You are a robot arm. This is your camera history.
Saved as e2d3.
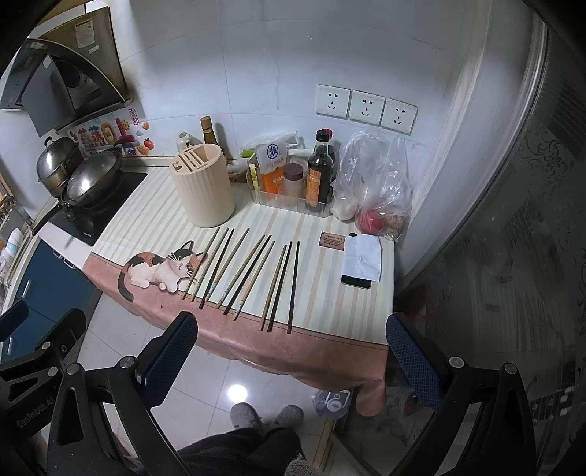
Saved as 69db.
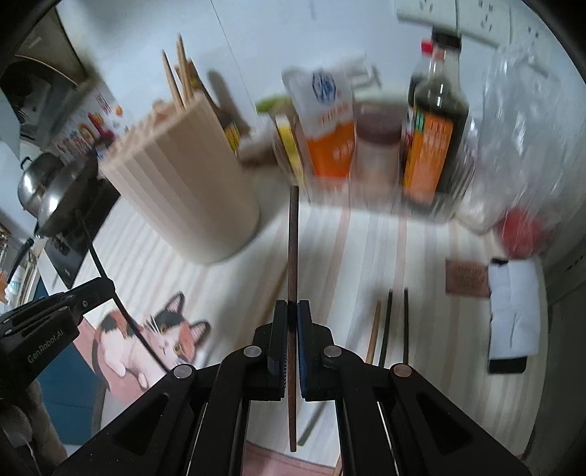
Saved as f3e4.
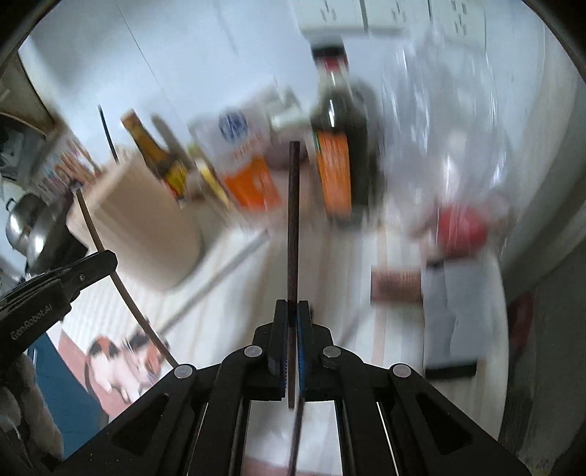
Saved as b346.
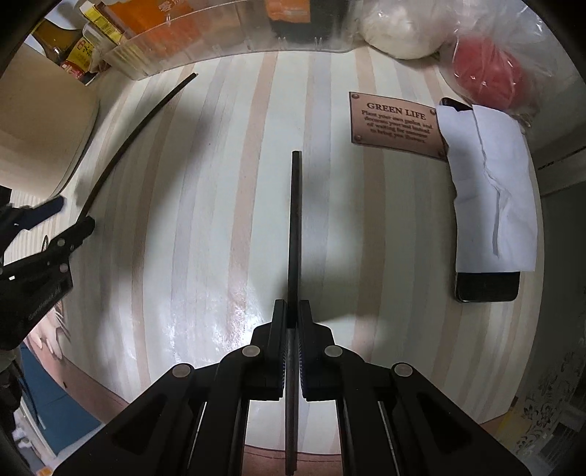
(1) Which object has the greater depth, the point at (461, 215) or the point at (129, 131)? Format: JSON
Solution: {"estimate": "point at (129, 131)"}
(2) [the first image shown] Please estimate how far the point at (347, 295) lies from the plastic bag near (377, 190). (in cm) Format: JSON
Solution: {"estimate_cm": 28}
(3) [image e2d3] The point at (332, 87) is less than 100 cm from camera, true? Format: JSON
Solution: {"estimate": true}
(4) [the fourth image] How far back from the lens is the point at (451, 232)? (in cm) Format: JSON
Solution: {"estimate_cm": 13}
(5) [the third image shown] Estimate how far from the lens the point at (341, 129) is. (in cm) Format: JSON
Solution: {"estimate_cm": 20}
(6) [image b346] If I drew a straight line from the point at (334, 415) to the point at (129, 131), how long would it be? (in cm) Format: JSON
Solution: {"estimate_cm": 31}
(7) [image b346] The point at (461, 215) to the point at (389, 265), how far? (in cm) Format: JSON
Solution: {"estimate_cm": 7}
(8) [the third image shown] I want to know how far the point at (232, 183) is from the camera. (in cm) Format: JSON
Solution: {"estimate_cm": 30}
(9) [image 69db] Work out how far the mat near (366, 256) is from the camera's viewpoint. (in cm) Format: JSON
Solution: {"estimate_cm": 30}
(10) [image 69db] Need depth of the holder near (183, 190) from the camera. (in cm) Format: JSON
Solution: {"estimate_cm": 22}
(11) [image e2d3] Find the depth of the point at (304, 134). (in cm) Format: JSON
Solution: {"estimate_cm": 58}
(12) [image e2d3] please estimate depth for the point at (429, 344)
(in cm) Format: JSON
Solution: {"estimate_cm": 8}
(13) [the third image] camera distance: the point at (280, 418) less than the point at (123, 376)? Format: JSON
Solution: {"estimate": true}
